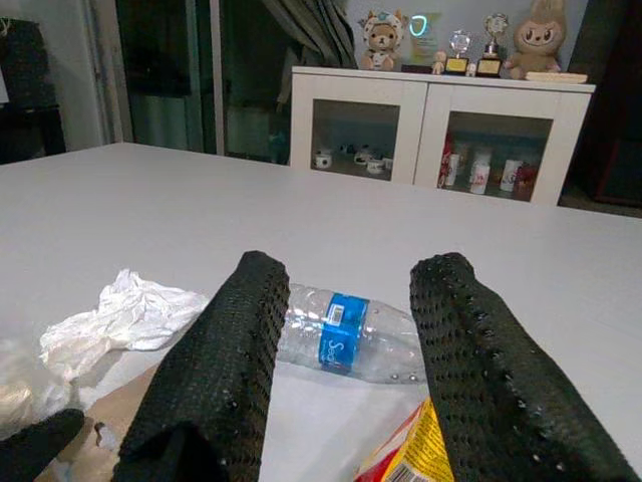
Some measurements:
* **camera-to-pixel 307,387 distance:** 10.0 inches
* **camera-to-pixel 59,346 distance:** 10.3 inches
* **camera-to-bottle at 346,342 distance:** 10.2 inches
